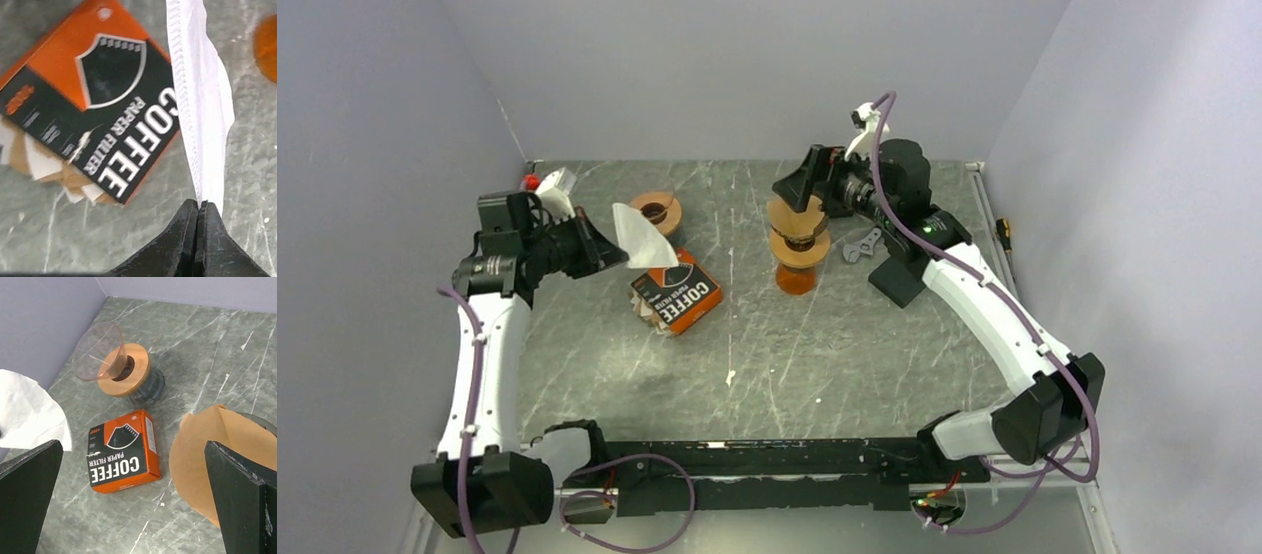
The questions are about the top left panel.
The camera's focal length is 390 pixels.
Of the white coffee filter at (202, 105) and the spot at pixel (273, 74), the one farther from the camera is the spot at pixel (273, 74).
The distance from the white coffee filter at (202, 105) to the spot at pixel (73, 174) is 0.234 m.
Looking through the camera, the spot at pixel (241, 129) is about 0.464 m away.
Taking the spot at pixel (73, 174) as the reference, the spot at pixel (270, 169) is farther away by 0.137 m.
